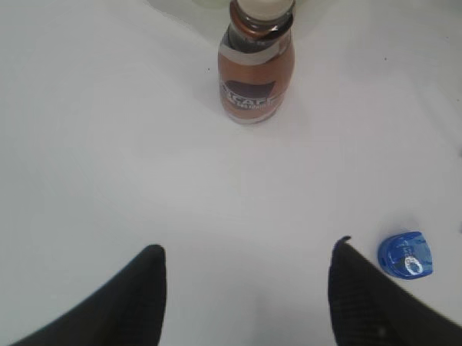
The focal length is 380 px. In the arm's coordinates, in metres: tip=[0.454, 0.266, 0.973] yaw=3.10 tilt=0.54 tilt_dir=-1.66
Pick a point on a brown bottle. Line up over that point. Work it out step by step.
Brown bottle: pixel (255, 65)
Where the gripper would land: (237, 250)
Error right in the picture ≈ 0.007 m
Error up in the picture ≈ 0.120 m
Picture right, in the arm's axes = (cos(yaw), sin(yaw)) = (cos(3.10), sin(3.10)) = (-0.999, 0.042)
Picture up, in the arm's axes = (-sin(yaw), cos(yaw)) = (-0.042, -0.999)
Move = error right × picture right + error up × picture up = 0.007 × (-0.999, 0.042) + 0.120 × (-0.042, -0.999) = (-0.012, -0.120) m
New position = tip + move = (0.454, 0.266) + (-0.012, -0.120) = (0.442, 0.146) m
Length of the move = √((-0.012)² + (-0.120)²) = 0.121 m
Lined up before moving (within 0.02 m)? 0.121 ≥ 0.02, so no
